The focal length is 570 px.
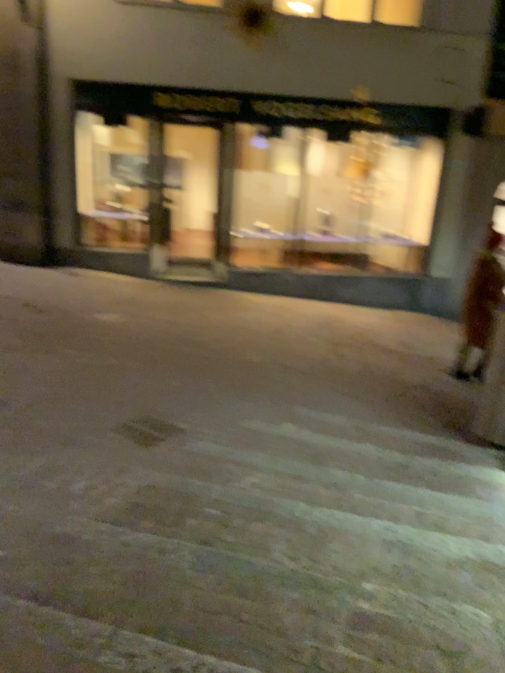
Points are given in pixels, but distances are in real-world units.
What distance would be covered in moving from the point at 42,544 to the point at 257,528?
0.96 meters

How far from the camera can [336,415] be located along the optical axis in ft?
15.8

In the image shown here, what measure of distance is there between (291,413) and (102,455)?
1.82 metres

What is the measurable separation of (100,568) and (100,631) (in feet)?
1.30

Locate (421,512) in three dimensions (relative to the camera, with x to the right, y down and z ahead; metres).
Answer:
(0.92, 0.99, 3.06)

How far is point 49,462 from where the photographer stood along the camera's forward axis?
317cm

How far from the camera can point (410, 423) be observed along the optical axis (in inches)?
194

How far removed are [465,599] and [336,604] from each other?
1.75 ft

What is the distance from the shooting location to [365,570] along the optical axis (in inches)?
93.8

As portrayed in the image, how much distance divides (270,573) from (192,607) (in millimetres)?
390

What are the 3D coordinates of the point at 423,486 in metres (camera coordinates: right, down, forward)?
(1.06, 0.97, 3.49)

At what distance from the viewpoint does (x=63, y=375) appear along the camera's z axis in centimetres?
454

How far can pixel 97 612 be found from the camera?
1959mm

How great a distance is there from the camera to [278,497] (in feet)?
10.0

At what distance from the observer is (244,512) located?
9.28 feet

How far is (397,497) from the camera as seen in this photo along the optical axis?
3.25 m

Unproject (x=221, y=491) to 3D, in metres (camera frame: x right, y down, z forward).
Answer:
(-0.17, 0.88, 3.06)
